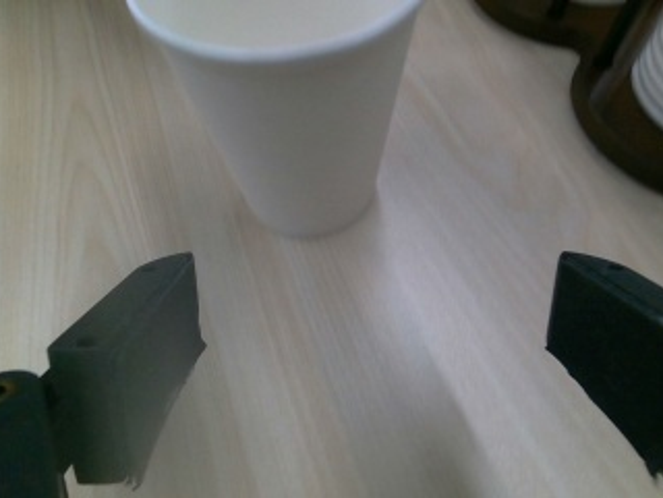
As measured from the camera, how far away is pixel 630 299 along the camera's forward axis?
7.2 cm

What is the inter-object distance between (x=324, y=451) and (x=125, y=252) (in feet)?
0.345

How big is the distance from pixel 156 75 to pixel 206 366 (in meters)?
0.151

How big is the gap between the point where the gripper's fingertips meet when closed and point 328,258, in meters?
0.059

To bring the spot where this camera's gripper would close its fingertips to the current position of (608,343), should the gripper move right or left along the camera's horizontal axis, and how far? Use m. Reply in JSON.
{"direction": "right", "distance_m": 0.039}

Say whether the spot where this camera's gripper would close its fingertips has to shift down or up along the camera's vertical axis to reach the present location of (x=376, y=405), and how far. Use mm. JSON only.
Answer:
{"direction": "down", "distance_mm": 44}

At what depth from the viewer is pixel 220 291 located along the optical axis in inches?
6.50

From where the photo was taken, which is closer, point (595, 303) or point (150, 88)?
point (595, 303)

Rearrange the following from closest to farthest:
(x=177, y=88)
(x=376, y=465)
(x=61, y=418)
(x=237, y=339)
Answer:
(x=61, y=418), (x=376, y=465), (x=237, y=339), (x=177, y=88)

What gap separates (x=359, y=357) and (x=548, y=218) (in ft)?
0.299

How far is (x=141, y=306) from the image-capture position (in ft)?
0.247

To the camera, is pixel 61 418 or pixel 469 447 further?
pixel 469 447

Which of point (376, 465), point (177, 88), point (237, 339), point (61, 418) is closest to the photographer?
point (61, 418)

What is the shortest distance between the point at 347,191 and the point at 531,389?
0.087 meters

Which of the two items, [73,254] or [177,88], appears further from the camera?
[177,88]

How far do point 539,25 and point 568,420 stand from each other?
180 millimetres

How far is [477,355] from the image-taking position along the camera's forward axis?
15.0 cm

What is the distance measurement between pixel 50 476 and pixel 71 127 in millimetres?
200

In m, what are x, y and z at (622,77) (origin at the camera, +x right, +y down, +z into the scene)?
(0.126, -0.074, 0.192)

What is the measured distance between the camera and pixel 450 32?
23.0 cm

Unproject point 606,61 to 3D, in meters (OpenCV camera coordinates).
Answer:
(0.119, -0.081, 0.193)

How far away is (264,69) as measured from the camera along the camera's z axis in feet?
0.304

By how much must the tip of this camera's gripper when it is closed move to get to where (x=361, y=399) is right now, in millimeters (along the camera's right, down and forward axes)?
(1, 42, 33)

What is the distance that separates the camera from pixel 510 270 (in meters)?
0.164

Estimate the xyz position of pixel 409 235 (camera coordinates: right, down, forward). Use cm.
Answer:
(3.0, -0.5, 17.3)

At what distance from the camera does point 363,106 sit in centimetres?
11.3

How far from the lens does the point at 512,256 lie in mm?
166
